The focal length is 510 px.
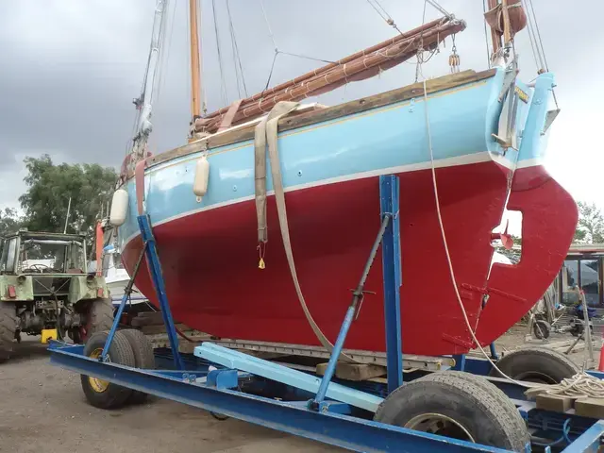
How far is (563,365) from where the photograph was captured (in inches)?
144

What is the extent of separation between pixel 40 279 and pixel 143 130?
322 centimetres

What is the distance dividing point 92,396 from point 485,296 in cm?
368

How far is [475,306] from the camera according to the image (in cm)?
339

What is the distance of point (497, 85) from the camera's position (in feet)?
10.0

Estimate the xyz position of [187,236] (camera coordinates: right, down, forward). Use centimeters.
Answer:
(-98, 8, 436)

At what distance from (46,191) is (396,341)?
3360 cm

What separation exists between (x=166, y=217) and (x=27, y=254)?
17.4 feet

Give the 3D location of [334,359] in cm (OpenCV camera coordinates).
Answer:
(18, 74, 285)

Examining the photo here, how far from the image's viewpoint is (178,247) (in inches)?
177

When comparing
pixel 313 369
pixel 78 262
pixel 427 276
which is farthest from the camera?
pixel 78 262

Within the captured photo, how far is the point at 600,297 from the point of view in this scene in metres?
12.9

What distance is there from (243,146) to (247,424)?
2.37 metres

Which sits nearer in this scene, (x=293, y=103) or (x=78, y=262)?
(x=293, y=103)

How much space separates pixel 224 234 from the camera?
4.11 m

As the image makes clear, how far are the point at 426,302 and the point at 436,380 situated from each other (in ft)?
3.04

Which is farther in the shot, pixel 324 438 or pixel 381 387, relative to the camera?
pixel 381 387

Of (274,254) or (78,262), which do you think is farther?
(78,262)

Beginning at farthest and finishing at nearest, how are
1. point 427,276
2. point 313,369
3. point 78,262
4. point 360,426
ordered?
point 78,262 > point 313,369 > point 427,276 > point 360,426

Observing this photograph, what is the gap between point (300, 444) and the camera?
12.9 ft

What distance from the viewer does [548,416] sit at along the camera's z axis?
301 centimetres

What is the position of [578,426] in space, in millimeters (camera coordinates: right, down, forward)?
(1574, 1138, 2912)

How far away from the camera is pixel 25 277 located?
24.7ft
